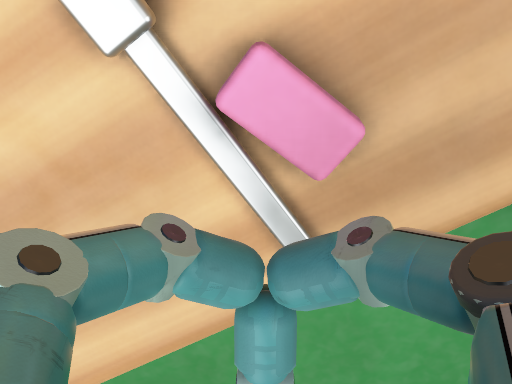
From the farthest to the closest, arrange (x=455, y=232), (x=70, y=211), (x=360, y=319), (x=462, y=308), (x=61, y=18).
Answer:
(x=360, y=319) > (x=455, y=232) > (x=70, y=211) > (x=61, y=18) > (x=462, y=308)

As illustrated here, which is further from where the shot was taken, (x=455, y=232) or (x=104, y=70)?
(x=455, y=232)

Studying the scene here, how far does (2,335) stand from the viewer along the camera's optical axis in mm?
61

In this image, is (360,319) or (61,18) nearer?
(61,18)

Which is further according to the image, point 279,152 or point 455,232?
point 455,232

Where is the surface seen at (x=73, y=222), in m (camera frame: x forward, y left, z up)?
(0.182, 0.078, -0.013)

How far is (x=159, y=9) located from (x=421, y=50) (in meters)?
0.09

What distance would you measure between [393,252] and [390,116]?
81 millimetres

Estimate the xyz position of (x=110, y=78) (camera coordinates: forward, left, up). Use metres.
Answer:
(0.155, 0.053, 0.041)

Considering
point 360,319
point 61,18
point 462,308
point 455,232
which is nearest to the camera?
point 462,308

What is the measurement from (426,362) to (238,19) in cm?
137.4

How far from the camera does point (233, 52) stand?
0.15 m

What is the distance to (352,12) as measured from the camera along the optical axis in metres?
0.14

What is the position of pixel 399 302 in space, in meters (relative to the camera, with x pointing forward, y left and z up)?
(0.090, -0.030, -0.023)

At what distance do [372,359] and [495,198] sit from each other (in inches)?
48.91

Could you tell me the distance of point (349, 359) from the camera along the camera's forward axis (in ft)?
4.21

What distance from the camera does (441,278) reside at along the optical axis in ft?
0.26

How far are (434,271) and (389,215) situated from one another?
0.10m

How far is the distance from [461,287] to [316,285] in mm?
38

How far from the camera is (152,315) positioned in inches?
8.03

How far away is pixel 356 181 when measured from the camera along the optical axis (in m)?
0.17

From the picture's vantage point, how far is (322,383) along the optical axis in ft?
4.37

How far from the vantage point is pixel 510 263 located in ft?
0.24
